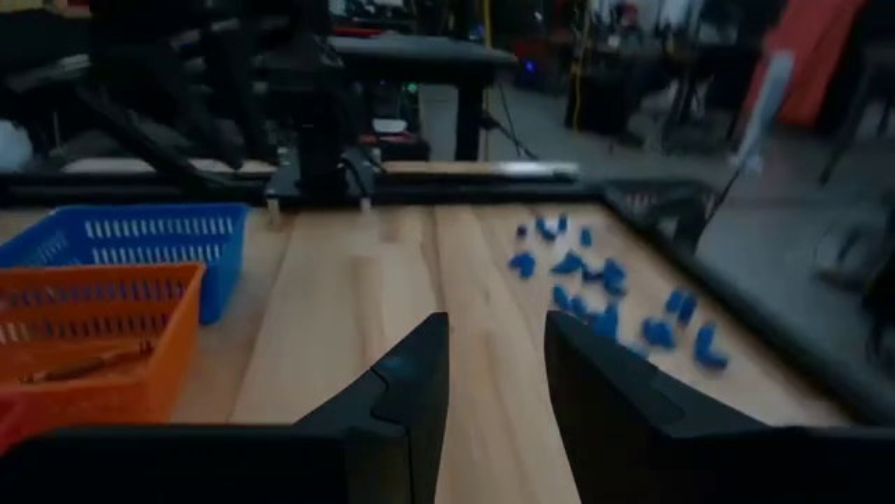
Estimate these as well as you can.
Is the orange tray at x=86, y=314 left or right of the robot hand?
Answer: left
how much further forward from the gripper tips to the orange tray at x=86, y=314
Use cm. Digits only.
Answer: 17.2
